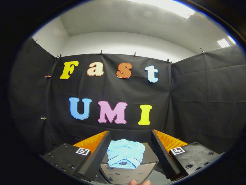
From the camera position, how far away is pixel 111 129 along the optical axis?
94.2 centimetres

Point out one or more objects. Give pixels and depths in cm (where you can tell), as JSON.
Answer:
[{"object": "small grey washing machine", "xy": [127, 173]}, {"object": "folded light-blue shirt", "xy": [125, 153], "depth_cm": 36.3}]

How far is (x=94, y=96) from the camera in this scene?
1.013 meters

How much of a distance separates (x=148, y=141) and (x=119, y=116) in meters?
0.581

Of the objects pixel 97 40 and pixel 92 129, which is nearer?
pixel 92 129

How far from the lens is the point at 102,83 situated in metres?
1.045

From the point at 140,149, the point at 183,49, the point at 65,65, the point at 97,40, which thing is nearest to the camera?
the point at 140,149

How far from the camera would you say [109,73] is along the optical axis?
1.067 metres

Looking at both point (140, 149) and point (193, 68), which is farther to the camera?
point (193, 68)

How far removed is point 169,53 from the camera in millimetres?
1573

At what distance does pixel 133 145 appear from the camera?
47.2cm

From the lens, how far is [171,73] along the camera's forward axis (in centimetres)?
107.1

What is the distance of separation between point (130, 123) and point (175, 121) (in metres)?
0.573

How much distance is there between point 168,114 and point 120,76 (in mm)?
852

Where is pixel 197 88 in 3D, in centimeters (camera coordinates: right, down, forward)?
(75.0, -6.2, 60.8)

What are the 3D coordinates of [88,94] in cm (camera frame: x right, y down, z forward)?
(-43.5, 3.2, 101.3)

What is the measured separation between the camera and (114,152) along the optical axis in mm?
378

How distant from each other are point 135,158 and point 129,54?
131.9cm
